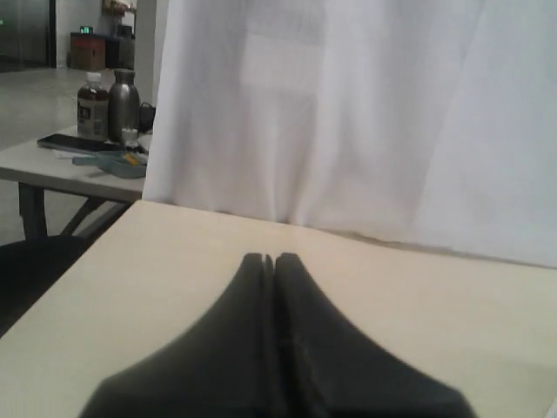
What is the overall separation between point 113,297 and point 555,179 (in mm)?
635

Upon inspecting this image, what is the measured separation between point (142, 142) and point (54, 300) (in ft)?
1.818

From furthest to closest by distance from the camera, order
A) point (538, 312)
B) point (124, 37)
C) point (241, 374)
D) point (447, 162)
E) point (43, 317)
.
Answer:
1. point (124, 37)
2. point (447, 162)
3. point (538, 312)
4. point (43, 317)
5. point (241, 374)

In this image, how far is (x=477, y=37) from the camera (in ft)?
1.931

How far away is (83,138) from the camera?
932 mm

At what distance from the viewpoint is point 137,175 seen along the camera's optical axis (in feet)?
2.553

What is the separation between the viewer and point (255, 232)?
0.658 m

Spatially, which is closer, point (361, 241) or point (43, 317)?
point (43, 317)

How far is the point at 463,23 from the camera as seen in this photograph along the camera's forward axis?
1.913 ft

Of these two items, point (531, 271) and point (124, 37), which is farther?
point (124, 37)

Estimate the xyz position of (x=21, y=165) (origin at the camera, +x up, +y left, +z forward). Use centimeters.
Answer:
(4.1, 44.8, 75.9)

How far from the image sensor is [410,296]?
22.00 inches

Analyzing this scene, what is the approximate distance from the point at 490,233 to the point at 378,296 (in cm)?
25.6

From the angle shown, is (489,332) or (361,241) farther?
(361,241)

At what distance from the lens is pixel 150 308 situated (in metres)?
0.455

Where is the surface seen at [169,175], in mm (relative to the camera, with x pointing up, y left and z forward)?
(21, 168, 671)

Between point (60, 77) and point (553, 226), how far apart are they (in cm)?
505.7

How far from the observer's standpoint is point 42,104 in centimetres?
348.3

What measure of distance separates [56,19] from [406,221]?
534.9cm

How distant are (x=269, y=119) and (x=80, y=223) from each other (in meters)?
0.540

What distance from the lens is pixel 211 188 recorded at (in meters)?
0.678

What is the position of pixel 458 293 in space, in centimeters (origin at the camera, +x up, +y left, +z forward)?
(-14.2, -24.5, 58.4)

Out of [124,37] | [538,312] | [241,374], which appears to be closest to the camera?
[241,374]
